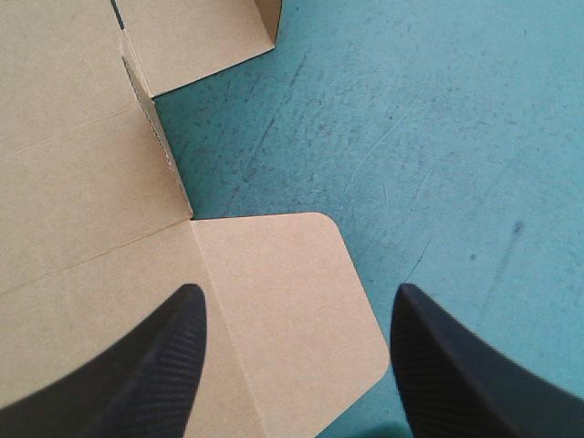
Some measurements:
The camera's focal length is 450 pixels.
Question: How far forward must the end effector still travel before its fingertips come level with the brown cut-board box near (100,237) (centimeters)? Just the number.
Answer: 20.1

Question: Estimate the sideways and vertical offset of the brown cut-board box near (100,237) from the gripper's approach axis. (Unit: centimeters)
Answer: left by 14.3 and down by 7.4

